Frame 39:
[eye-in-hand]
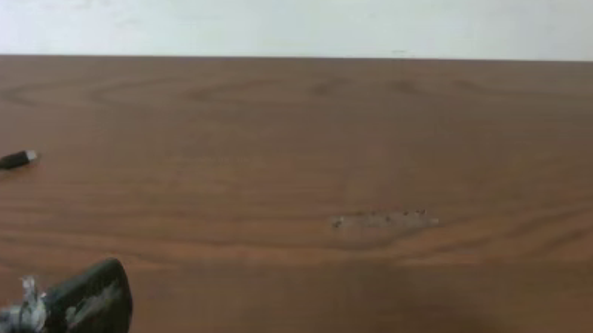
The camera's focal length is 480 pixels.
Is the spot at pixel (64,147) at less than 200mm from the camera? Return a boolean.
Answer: false
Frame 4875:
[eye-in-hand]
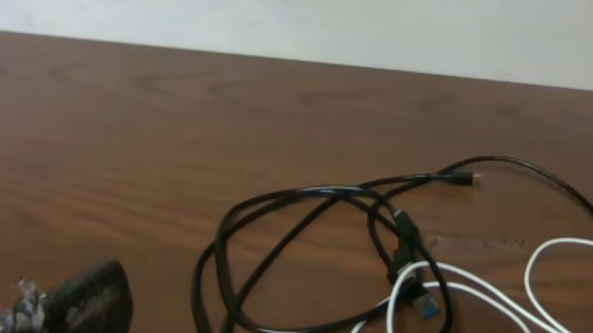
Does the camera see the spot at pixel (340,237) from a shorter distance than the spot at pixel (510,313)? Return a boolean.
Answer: false
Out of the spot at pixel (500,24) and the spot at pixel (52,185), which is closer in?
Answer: spot at pixel (52,185)
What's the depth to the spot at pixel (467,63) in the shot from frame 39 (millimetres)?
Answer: 566
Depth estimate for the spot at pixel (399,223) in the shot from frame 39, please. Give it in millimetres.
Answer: 350
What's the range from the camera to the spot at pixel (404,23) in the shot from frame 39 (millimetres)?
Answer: 560
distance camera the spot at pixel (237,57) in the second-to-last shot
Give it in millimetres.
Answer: 602
